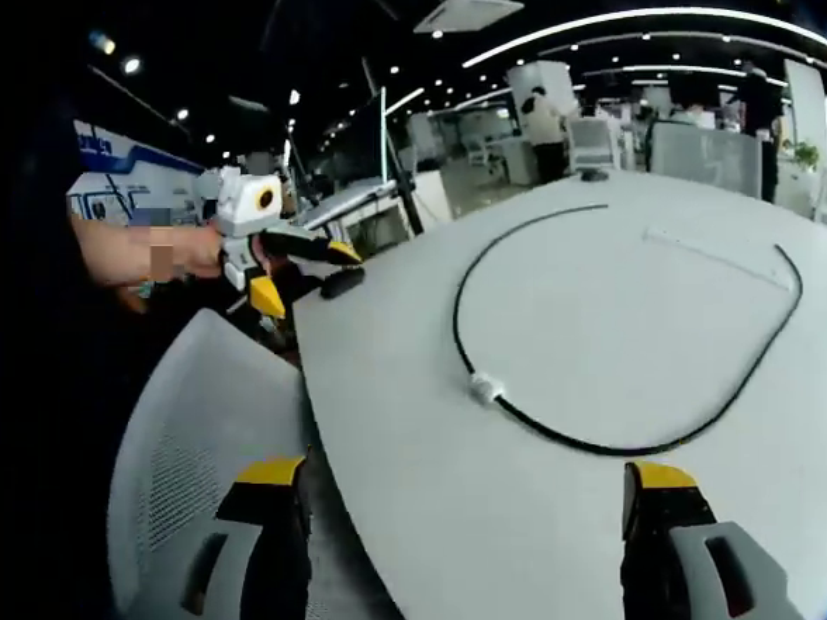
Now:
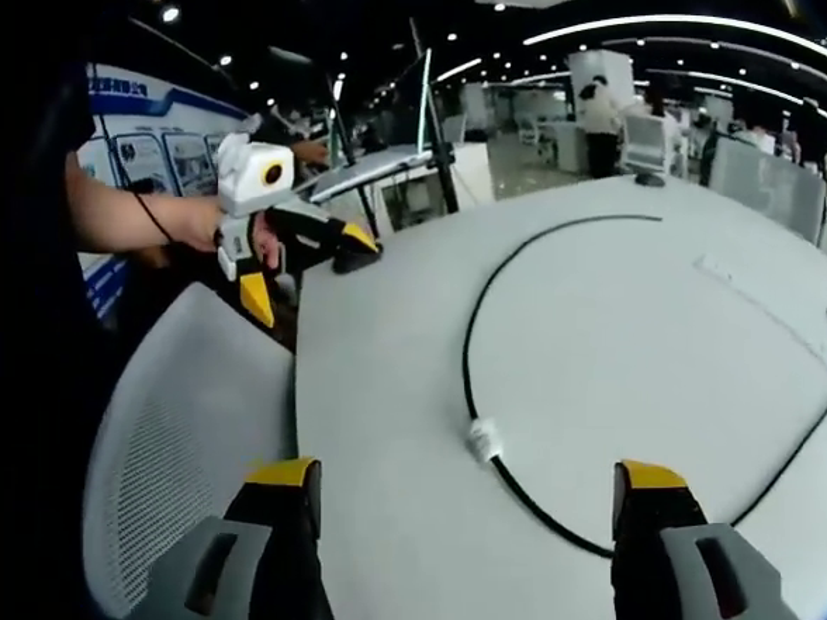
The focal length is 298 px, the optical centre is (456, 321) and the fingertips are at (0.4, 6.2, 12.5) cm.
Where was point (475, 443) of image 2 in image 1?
[477, 390]
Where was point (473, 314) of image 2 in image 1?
[455, 306]
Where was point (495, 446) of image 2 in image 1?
[497, 388]
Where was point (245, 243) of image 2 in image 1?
[249, 257]
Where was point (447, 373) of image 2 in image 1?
[442, 348]
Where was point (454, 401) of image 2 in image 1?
[455, 369]
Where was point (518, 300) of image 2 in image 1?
[492, 290]
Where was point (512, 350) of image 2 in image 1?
[496, 326]
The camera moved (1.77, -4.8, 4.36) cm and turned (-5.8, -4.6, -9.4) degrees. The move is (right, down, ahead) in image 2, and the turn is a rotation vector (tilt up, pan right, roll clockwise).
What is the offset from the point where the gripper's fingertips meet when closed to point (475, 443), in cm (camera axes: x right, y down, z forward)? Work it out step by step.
In image 1: (477, 390)
Lens distortion: small
Without the rotation = (477, 390) rotated by (5.8, 4.6, 9.4) degrees = (492, 364)
Parallax in y = 364 - 443 = -79 px
Pixels from centre = 364 - 321 = 43 px
Depth = (focal length × move down - pixels from centre × move ahead) / parallax = (298 × (-4.8) - 43 × 4.36) / (-79) = (-1430.4 - 187.48) / (-79) = -1617.88 / (-79) = 20.5 cm
Right of the camera ≈ 1.4 cm
Down from the camera ≈ 8.9 cm
Offset = (right, down, depth) - fingertips = (1.4, 8.9, 20.5) - (0.4, 6.2, 12.5) = (1.0, 2.7, 8.0) cm
Between the fingers? no
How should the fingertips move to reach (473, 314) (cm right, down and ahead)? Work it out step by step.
In image 1: (455, 306)
Lens distortion: small
Without the rotation = (455, 306) rotated by (5.8, 4.6, 9.4) degrees = (484, 278)
Parallax in y = 278 - 314 = -36 px
Pixels from centre = 278 - 321 = -43 px
Depth = (focal length × move down - pixels from centre × move ahead) / parallax = (298 × (-4.8) - (-43) × 4.36) / (-36) = (-1430.4 - (-187.48)) / (-36) = -1242.92 / (-36) = 34.5 cm
Right of the camera = (x - centre x) × depth / focal length = (473 - 456) × 34.5 / 298 = 2.0 cm
Down from the camera = (y - centre y) × depth / focal length = (314 - 321) × 34.5 / 298 = -0.8 cm
Offset = (right, down, depth) - fingertips = (2.0, -0.8, 34.5) - (0.4, 6.2, 12.5) = (1.6, -7.0, 22.0) cm
Between the fingers? no
